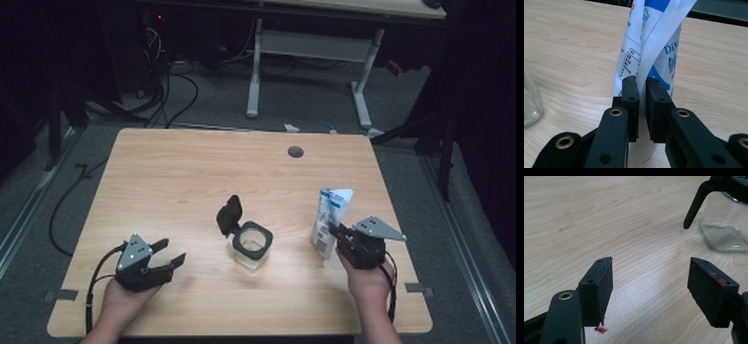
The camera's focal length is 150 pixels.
[request] What's the distance from my viewpoint to the point at (662, 132)?
[reply] The camera is 8.0 cm from the point at (662, 132).
[request] What's the distance from my viewpoint to the pouch at pixel (655, 45)?
[reply] The camera is 9.2 cm from the pouch at pixel (655, 45).
[request] What's the distance from my viewpoint to the point at (525, 100)?
[reply] The camera is 20.0 cm from the point at (525, 100).
